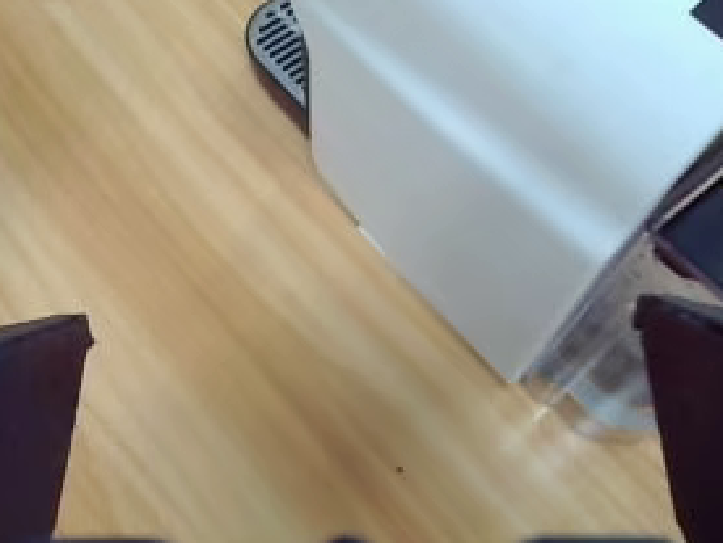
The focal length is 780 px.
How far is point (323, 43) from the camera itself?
362mm

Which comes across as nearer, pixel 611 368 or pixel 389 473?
pixel 611 368

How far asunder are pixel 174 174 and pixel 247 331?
0.108 metres

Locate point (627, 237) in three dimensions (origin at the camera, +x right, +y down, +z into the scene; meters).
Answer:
(0.091, -0.011, 0.271)

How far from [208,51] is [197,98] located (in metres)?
0.036

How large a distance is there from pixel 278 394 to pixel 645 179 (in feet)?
0.715

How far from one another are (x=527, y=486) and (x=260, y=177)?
22.8 cm

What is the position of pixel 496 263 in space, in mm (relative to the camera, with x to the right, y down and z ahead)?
(59, -3, 343)

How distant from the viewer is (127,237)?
0.435 metres

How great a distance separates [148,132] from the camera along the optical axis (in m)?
0.467

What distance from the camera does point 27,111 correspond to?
0.469 m

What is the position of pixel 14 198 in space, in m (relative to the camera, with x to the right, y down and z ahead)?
(-0.196, -0.041, 0.441)

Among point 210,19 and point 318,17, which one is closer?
point 318,17

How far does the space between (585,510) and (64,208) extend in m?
0.325

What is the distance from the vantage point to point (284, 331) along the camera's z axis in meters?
0.415

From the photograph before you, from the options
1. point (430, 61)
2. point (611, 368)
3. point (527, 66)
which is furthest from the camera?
point (611, 368)

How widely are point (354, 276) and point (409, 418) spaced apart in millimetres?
86

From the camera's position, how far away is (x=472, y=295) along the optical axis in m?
0.378

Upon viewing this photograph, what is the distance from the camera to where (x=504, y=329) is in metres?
0.373

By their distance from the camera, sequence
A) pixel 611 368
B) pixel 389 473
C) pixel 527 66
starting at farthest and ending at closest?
pixel 389 473 → pixel 611 368 → pixel 527 66

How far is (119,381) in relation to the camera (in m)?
0.397

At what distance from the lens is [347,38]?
34.3cm

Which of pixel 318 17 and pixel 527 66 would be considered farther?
pixel 318 17
